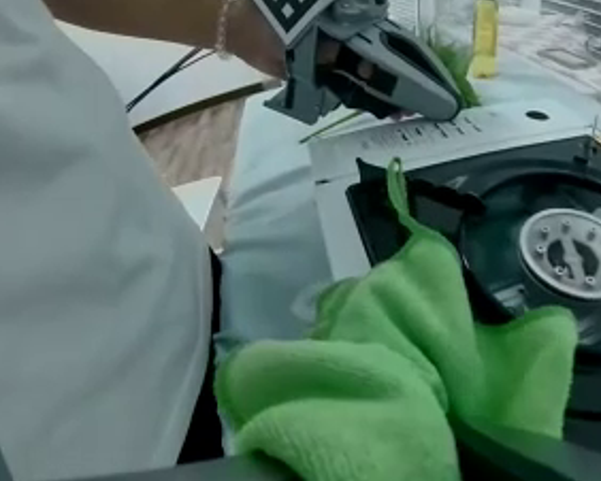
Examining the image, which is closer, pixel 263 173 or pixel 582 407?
pixel 582 407

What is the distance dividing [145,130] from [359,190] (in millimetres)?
3891

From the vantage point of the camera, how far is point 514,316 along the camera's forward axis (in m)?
0.11

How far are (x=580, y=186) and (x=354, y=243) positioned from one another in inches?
6.16

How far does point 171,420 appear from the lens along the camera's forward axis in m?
0.20

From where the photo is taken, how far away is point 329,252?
185mm

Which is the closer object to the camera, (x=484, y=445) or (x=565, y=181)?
(x=484, y=445)

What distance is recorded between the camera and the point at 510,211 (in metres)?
0.16

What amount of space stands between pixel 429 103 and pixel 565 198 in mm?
135

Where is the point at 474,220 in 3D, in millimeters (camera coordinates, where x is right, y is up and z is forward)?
(95, 13, 162)

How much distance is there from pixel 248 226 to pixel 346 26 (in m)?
0.21

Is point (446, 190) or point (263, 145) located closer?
point (446, 190)

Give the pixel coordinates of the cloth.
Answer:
(405, 392)

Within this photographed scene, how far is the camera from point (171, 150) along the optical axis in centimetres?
288.1

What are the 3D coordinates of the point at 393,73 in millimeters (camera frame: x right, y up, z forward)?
(64, 132, 231)

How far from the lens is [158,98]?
3299mm

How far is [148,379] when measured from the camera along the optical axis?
20.3 centimetres

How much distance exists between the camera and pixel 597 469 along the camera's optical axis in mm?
42

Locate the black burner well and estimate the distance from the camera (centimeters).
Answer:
(593,275), 11.8 centimeters
